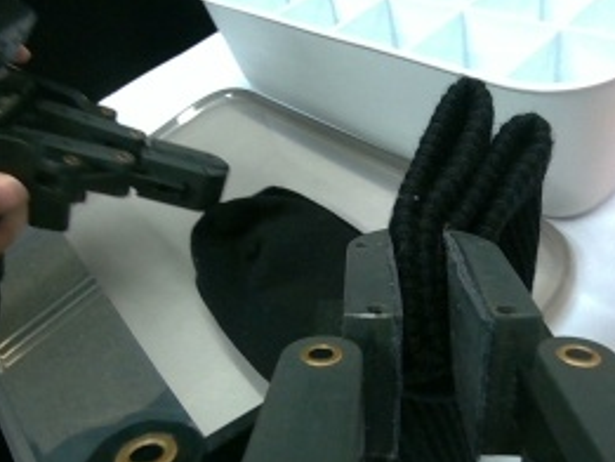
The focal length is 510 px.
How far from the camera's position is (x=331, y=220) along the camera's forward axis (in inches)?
10.21

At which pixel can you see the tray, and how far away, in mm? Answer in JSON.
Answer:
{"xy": [265, 144], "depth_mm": 351}

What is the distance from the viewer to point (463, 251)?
0.093m

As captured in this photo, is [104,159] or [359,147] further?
[359,147]

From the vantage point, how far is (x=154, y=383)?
0.247 metres

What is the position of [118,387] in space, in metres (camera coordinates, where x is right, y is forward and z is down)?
(-0.088, 0.252, 0.074)

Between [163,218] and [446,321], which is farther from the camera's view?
[163,218]

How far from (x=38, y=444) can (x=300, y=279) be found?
0.455 ft

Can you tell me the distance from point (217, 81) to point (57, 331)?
23.6 centimetres

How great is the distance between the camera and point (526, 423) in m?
0.071

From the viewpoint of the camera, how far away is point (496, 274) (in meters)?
0.083

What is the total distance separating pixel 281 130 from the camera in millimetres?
357

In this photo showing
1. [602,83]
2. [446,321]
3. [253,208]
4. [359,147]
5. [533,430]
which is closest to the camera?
[533,430]

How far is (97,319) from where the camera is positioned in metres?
0.289

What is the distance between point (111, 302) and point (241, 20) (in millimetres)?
184

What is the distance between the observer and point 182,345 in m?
0.257

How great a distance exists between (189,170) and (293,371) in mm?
196

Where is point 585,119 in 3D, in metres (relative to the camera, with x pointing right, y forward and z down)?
(0.104, 0.181, -0.042)
